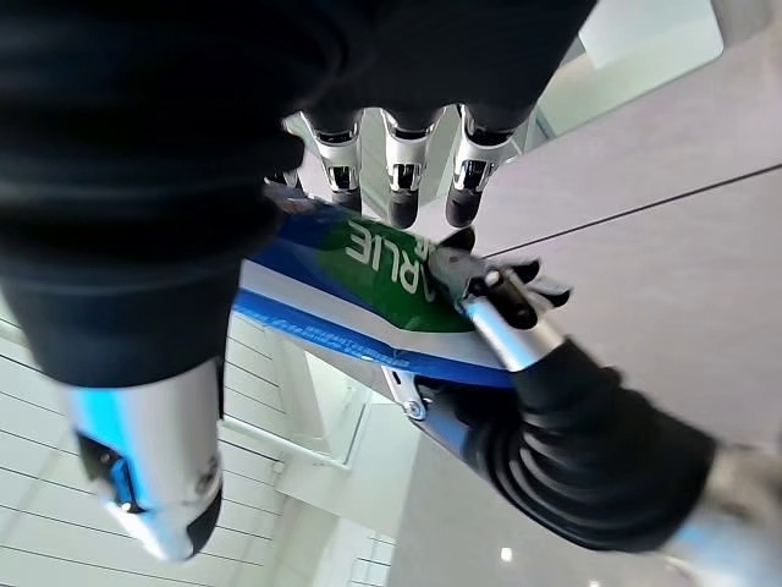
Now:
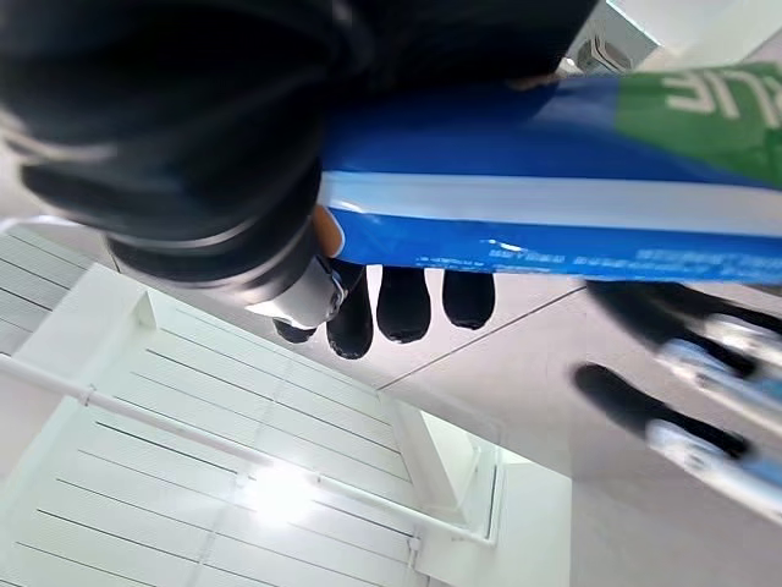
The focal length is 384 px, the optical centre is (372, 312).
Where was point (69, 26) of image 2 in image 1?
on the gripper
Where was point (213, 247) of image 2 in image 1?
moved
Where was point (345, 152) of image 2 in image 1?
moved
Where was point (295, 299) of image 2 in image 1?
moved
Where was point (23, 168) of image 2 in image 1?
on the gripper
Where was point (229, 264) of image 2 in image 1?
on the gripper
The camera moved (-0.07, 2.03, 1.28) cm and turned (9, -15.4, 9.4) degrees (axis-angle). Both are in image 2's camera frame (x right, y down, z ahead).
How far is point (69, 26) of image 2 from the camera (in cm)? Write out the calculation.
In image 1: it moves with the camera, so can't triangulate
Estimated depth ≈ 4.2 cm
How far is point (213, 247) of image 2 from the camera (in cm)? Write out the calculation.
In image 1: it moved, so can't triangulate
Estimated depth ≈ 7.0 cm
